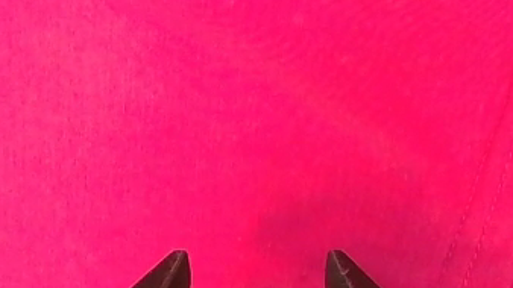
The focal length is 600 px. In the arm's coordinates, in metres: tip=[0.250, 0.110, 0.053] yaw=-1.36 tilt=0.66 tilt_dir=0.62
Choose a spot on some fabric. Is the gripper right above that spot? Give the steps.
Fabric: pixel (84, 47)
Going straight down, the gripper lands at: (298, 213)
Gap right in the picture ≈ -0.072 m
Gap up in the picture ≈ 0.051 m
Picture right, in the arm's axes = (cos(yaw), sin(yaw)) = (cos(-1.36), sin(-1.36)) = (0.209, -0.978)
Picture up, in the arm's axes = (-sin(yaw), cos(yaw)) = (0.978, 0.209)
Move = gap right · picture right + gap up · picture up = -0.072 · (0.209, -0.978) + 0.051 · (0.978, 0.209) = (0.035, 0.081) m
New position = tip + move = (0.250, 0.110) + (0.035, 0.081) = (0.285, 0.191) m
Distance to move = √(0.035² + 0.081²) = 0.088 m
Lined up (within 0.02 m)? 0.088 ≥ 0.02, so no
